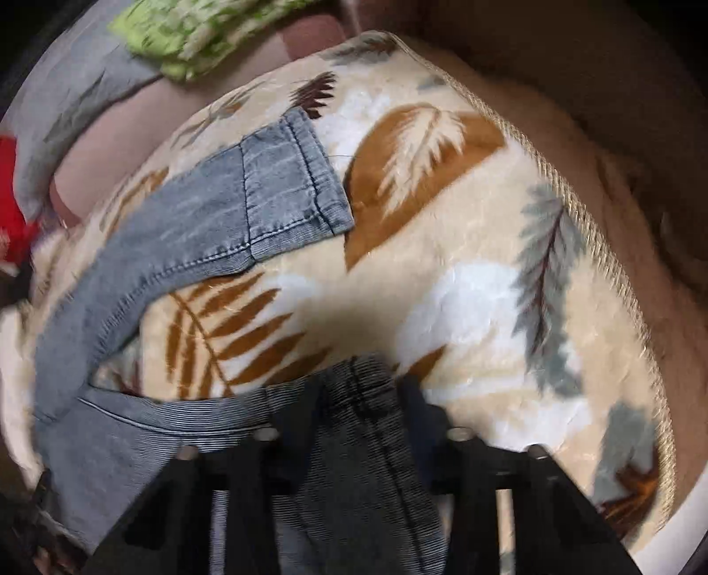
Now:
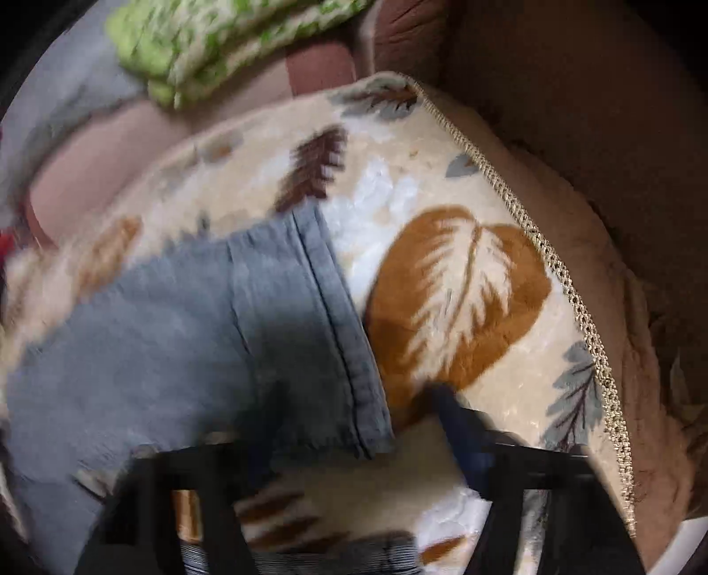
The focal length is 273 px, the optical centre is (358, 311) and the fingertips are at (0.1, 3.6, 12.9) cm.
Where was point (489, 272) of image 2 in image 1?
[444, 131]
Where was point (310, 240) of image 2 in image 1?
[296, 127]
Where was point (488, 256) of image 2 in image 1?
[445, 124]
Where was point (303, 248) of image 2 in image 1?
[292, 132]
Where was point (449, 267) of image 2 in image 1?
[411, 133]
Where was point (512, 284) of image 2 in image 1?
[464, 136]
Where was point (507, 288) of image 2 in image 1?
[461, 139]
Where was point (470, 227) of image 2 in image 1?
[431, 111]
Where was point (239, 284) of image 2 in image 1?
[248, 163]
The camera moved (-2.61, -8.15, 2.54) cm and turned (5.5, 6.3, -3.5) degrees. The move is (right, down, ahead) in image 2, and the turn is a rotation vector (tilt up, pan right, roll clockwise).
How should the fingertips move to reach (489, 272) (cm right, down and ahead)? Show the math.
Same point in image 1: (444, 131)
Lens distortion: too large to triangulate
Depth ≈ 14.1 cm
Right of the camera ≈ 7.4 cm
Down from the camera ≈ -2.2 cm
From the fingertips = (right, down, depth) - fingertips = (7.4, -2.2, 14.1) - (0.1, 3.6, 12.9) = (7.3, -5.8, 1.2) cm
Would the fingertips close on that exact spot? no
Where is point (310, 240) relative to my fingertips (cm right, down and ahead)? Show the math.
Same point in image 1: (296, 127)
Lens distortion: too large to triangulate
Depth ≈ 16.6 cm
Right of the camera ≈ -3.0 cm
Down from the camera ≈ -4.5 cm
From the fingertips = (right, down, depth) - fingertips = (-3.0, -4.5, 16.6) - (0.1, 3.6, 12.9) = (-3.1, -8.1, 3.7) cm
Would the fingertips close on that exact spot? no
